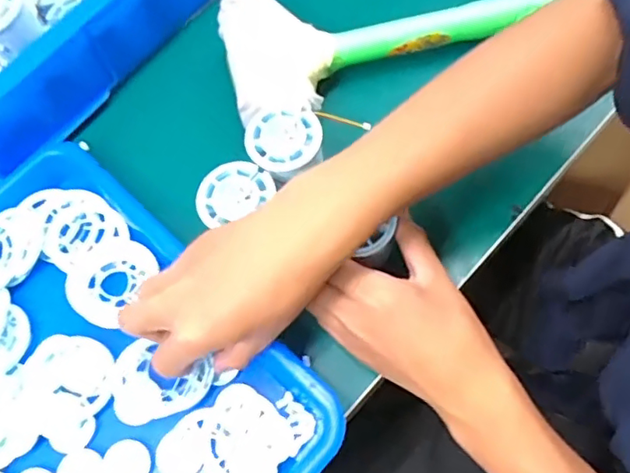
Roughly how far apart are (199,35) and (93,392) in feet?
1.079

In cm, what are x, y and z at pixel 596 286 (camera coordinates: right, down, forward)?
(25.2, 4.5, 48.8)

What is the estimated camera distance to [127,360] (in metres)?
0.393

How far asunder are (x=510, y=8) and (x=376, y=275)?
10.18 inches

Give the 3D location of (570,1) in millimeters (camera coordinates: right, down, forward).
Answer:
(150, -138, 322)

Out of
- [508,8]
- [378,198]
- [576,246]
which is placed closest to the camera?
[378,198]

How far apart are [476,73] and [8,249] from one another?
1.192 feet

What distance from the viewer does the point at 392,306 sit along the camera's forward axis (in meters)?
0.337

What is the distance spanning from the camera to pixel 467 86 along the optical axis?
32.7cm

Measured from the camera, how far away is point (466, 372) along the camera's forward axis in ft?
1.106

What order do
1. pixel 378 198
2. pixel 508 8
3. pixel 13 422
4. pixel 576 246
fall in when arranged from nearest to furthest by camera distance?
pixel 378 198 → pixel 13 422 → pixel 508 8 → pixel 576 246

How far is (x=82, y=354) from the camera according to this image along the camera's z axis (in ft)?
1.295

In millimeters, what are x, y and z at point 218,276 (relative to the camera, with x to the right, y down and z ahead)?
(-56, 23, 320)

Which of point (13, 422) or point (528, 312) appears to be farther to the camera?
point (528, 312)

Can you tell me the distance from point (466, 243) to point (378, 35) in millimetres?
186

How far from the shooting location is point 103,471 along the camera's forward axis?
1.220 ft

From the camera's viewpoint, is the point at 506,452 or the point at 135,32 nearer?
the point at 506,452

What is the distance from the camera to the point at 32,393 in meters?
0.384

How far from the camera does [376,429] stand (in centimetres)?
58.4

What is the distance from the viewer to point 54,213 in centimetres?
43.7

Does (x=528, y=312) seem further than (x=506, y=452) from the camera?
Yes

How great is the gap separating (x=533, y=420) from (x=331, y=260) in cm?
15.8

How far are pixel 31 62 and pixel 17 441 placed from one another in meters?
0.278
